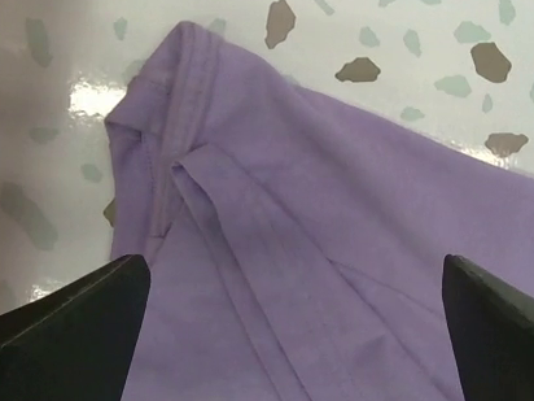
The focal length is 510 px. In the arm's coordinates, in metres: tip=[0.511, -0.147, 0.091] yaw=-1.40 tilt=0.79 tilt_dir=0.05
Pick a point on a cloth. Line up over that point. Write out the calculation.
Cloth: at (296, 222)
Going straight down, the gripper lands at: (278, 228)
Offset right in the picture ≈ 0.009 m
Offset up in the picture ≈ 0.003 m
Picture right, in the arm's axes = (cos(yaw), sin(yaw)) = (cos(-1.40), sin(-1.40)) = (0.170, -0.985)
Picture up, in the arm's axes = (-sin(yaw), cos(yaw)) = (0.985, 0.170)
Move = offset right * picture right + offset up * picture up = 0.009 * (0.170, -0.985) + 0.003 * (0.985, 0.170) = (0.004, -0.008) m
Goal = tip + move = (0.511, -0.147) + (0.004, -0.008) = (0.515, -0.155) m
Distance to move = sqrt(0.004^2 + (-0.008)^2) = 0.009 m
Already lined up (within 0.02 m)? 0.009 < 0.02, so yes
